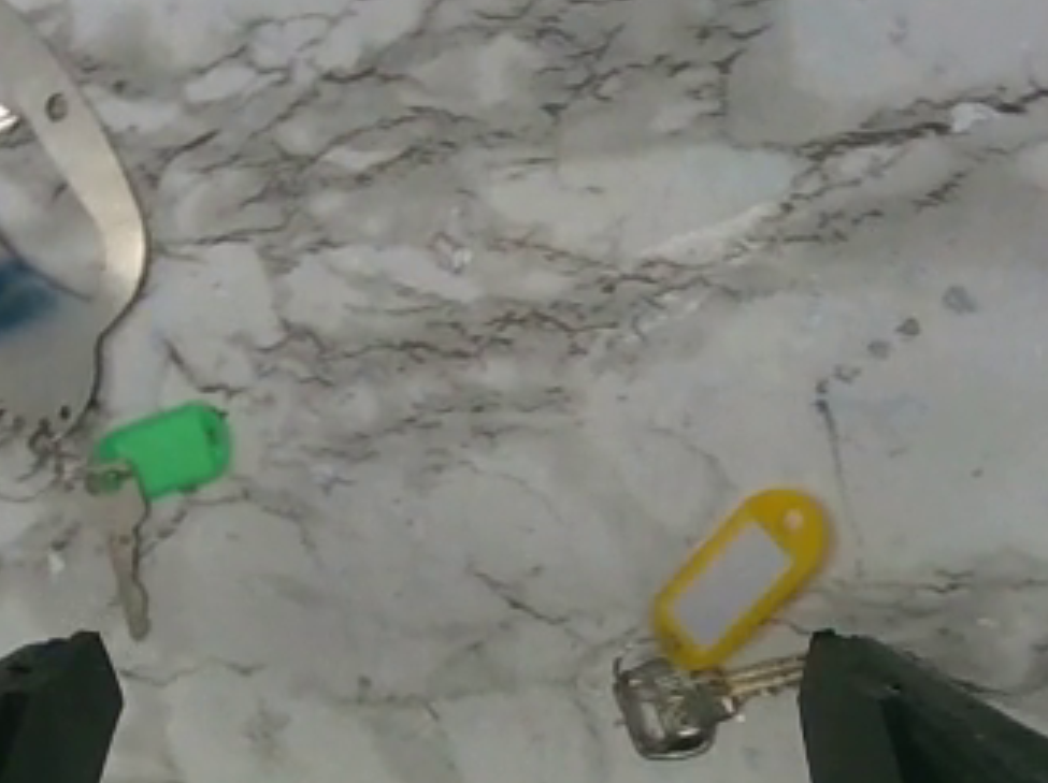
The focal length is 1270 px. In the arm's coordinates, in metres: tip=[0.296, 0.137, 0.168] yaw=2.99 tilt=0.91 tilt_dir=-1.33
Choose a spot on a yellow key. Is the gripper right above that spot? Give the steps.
Yellow key: pixel (740, 575)
Spot straight below the gripper: (771, 549)
Offset right in the picture ≈ -0.007 m
Offset up in the picture ≈ -0.006 m
Picture right, in the arm's axes = (cos(yaw), sin(yaw)) = (cos(2.99), sin(2.99)) = (-0.989, 0.151)
Picture up, in the arm's axes = (-sin(yaw), cos(yaw)) = (-0.151, -0.989)
Move = offset right × picture right + offset up × picture up = -0.007 × (-0.989, 0.151) + (-0.006) × (-0.151, -0.989) = (0.008, 0.005) m
New position = tip + move = (0.296, 0.137) + (0.008, 0.005) = (0.304, 0.142) m
Length of the move = √(0.008² + 0.005²) = 0.009 m
Lined up (within 0.02 m)? 0.009 < 0.02, so yes
